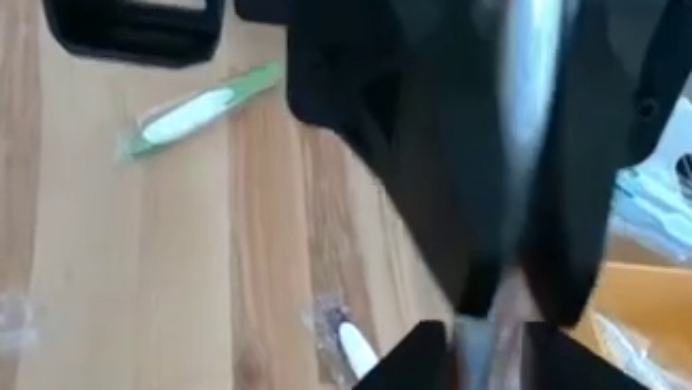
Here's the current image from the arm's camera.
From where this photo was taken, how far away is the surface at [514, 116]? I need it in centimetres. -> 9.0 centimetres
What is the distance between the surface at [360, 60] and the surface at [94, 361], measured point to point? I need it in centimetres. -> 22.2 centimetres
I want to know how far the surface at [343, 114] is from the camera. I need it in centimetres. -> 13.6 centimetres
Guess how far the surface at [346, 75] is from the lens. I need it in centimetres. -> 13.1 centimetres
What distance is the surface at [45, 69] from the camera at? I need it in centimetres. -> 36.2 centimetres
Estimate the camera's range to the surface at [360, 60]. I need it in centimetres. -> 12.8 centimetres
